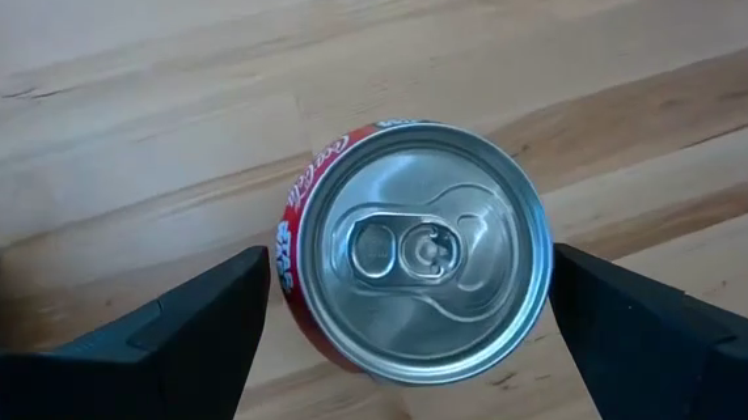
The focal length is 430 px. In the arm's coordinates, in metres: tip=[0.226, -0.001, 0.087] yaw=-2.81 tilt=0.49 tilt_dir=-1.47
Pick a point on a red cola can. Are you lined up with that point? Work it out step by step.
Red cola can: at (418, 254)
Where the gripper would land: (409, 267)
Gap right in the image ≈ -0.001 m
Gap up in the image ≈ 0.003 m
Image right, in the arm's axes = (cos(yaw), sin(yaw)) = (cos(-2.81), sin(-2.81)) = (-0.946, -0.326)
Image up, in the arm's axes = (-sin(yaw), cos(yaw)) = (0.326, -0.946)
Move = gap right × image right + gap up × image up = -0.001 × (-0.946, -0.326) + 0.003 × (0.326, -0.946) = (0.002, -0.003) m
New position = tip + move = (0.226, -0.001) + (0.002, -0.003) = (0.228, -0.004) m
Length of the move = √(0.002² + (-0.003)²) = 0.004 m
Lined up (within 0.02 m)? 0.004 < 0.02, so yes
